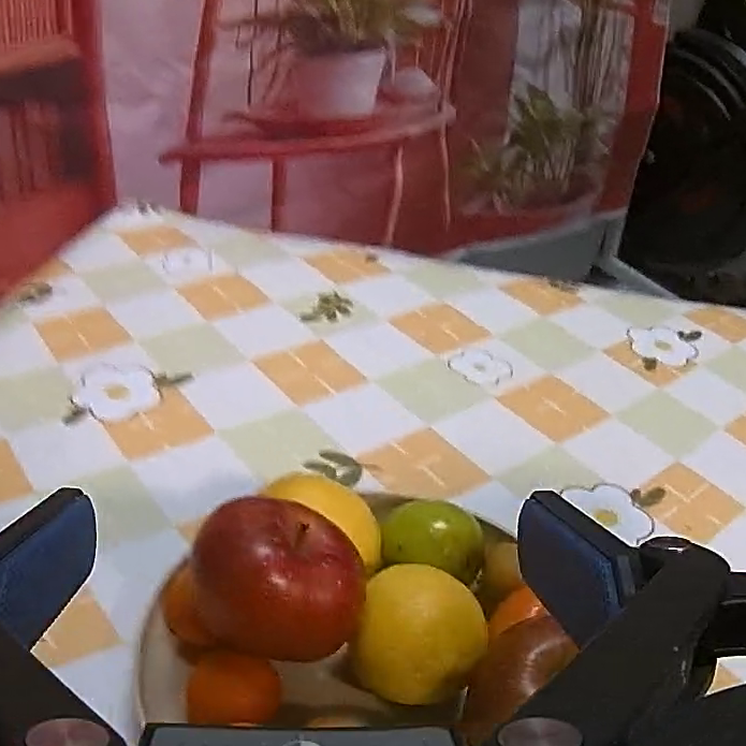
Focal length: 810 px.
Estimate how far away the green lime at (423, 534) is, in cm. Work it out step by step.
Actual size ≈ 4.9 cm
Edge pixels: (381, 523), (485, 552)
Size in pixels = √((485 − 381)² + (552 − 523)²) = 108 px
Depth = focal length × actual size / size in pixels = 810 × 4.9 / 108 = 36.8 cm
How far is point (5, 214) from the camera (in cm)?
84.5
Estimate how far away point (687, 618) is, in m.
0.078
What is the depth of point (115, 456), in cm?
43.5
